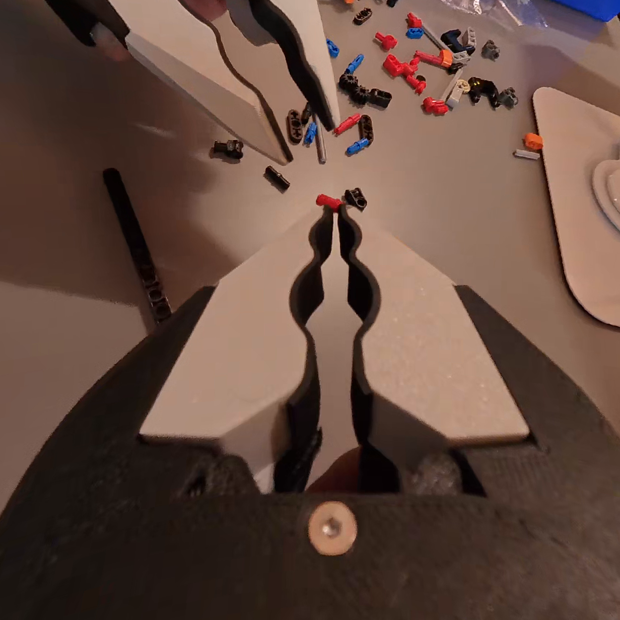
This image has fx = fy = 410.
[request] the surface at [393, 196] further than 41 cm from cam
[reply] No.
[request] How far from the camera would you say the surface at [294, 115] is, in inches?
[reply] Its depth is about 9.4 in.
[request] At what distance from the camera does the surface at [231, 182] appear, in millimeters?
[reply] The surface at [231, 182] sits about 218 mm away.
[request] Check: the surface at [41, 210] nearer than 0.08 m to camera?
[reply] No.
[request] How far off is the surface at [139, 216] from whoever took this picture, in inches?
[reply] The camera is 7.8 in from the surface at [139, 216].
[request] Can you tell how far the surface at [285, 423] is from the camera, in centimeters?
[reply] 7.4 cm or so.
